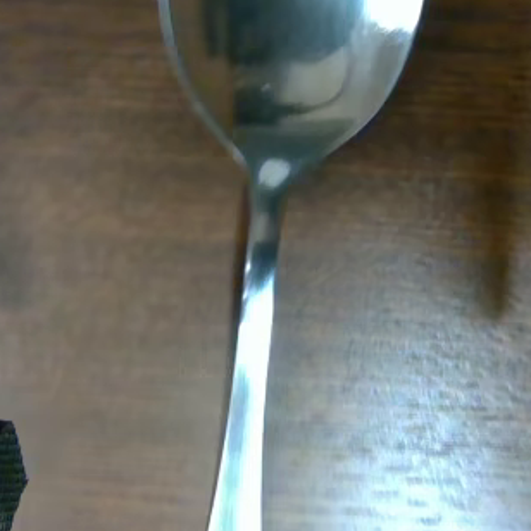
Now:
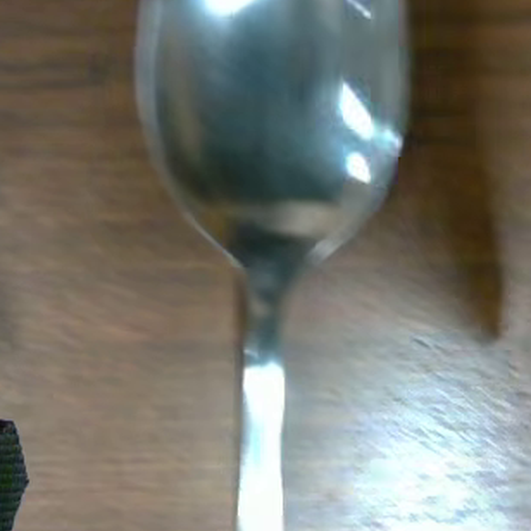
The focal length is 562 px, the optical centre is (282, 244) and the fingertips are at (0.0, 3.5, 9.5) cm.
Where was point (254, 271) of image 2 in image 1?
[257, 167]
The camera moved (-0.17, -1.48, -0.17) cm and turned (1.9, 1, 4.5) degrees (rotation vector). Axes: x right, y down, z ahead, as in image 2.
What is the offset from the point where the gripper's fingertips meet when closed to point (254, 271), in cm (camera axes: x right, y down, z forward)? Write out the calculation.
Match in image 1: (257, 167)
Lens distortion: small
Corrected for the turn = (257, 167) rotated by (-1.9, -1, -4.5) degrees = (242, 188)
Parallax in y = 188 − 271 = -83 px
Pixels from centre = 188 − 244 = -56 px
Depth = (focal length × move down − pixels from centre × move ahead) ÷ parallax = (562 × (-1.48) − (-56) × (-0.17)) ÷ (-83) = (-831.76 − 9.52) ÷ (-83) = -841.28 ÷ (-83) = 10.1 cm
Right of the camera = (x − centre x) × depth ÷ focal length = (254 − 282) × 10.1 ÷ 562 = -0.5 cm
Down from the camera = (y − centre y) × depth ÷ focal length = (271 − 244) × 10.1 ÷ 562 = 0.5 cm
From the fingertips = (right, down, depth) − fingertips = (-0.5, 0.5, 10.1) − (0.0, 3.5, 9.5) = (-0.5, -3.0, 0.6) cm
Is that point where the fingertips would close? no
